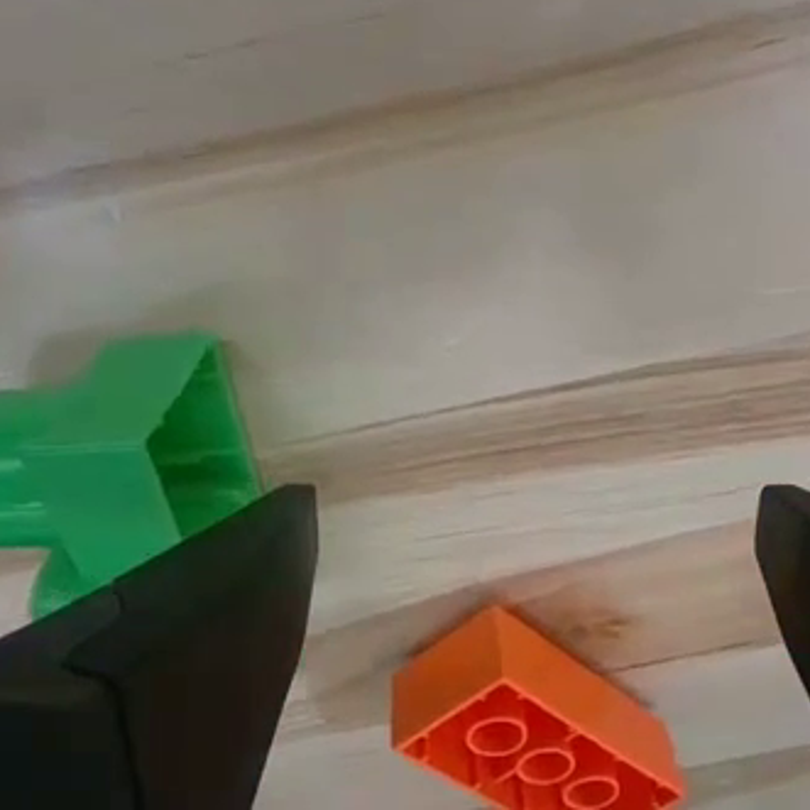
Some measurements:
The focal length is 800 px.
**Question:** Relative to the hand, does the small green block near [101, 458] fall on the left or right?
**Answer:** Pretty sure it's left.

